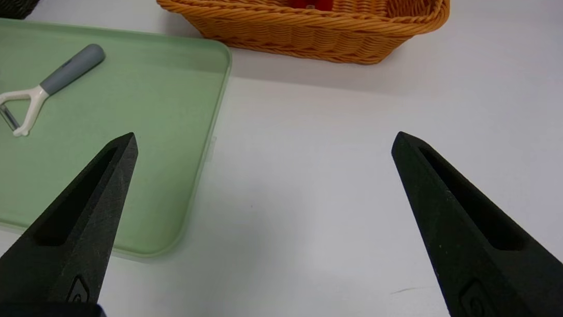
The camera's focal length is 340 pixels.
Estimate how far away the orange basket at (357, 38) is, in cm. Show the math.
Physical size ~ 25.6 cm
Edges: (184, 16), (448, 16)
Apparent size = 448 - 184 = 264 px
Depth = focal length * physical size / apparent size = 340 * 25.6 / 264 = 33.0 cm
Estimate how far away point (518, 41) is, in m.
0.399
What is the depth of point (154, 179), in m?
0.346
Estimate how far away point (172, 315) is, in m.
0.288
